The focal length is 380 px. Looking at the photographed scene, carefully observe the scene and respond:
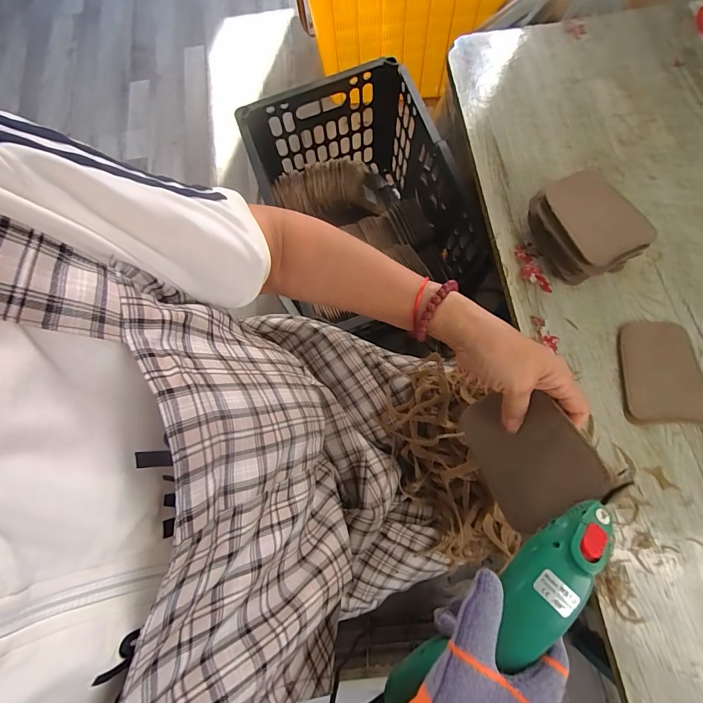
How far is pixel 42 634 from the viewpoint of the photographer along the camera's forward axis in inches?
5.75

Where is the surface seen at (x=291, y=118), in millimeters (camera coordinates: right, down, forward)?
(-121, -470, 762)

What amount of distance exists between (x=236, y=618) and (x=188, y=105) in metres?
1.85

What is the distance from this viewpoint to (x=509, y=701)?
220mm

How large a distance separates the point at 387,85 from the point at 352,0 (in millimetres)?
474

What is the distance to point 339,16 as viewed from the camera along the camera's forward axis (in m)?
1.05

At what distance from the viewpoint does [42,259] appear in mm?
154

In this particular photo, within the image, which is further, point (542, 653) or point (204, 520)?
point (542, 653)

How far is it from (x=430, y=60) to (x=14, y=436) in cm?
148.0

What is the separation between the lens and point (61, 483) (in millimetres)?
153

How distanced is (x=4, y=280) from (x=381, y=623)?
2.800 ft

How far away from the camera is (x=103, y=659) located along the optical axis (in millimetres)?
158

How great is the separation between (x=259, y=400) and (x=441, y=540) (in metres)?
0.31

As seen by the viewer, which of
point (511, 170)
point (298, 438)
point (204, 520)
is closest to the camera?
point (204, 520)

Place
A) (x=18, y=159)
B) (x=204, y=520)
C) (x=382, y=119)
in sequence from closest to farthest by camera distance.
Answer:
(x=18, y=159)
(x=204, y=520)
(x=382, y=119)

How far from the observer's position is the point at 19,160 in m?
0.15

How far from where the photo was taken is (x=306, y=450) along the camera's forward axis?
276mm

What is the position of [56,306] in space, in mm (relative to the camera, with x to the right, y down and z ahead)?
(-121, -18, 154)

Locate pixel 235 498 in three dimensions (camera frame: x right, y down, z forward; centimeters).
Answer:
(-6.3, 8.0, 20.5)

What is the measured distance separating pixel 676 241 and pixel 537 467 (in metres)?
0.41

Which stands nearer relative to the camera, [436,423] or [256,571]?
[256,571]

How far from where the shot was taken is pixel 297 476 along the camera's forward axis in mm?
268

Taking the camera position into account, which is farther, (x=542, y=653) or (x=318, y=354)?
(x=318, y=354)
